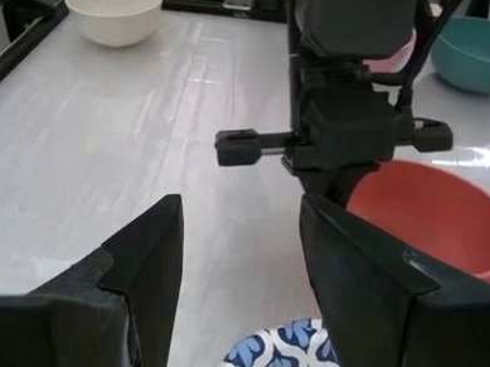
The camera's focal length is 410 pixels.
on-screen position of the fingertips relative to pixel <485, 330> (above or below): Above
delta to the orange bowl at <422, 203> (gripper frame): Right: 18.3 cm, down: 11.8 cm, forward: 22.5 cm
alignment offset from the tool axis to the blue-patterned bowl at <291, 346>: Right: 4.4 cm, down: 15.0 cm
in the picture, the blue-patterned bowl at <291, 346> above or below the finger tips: Below
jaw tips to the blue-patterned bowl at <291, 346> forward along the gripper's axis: 9.9 cm
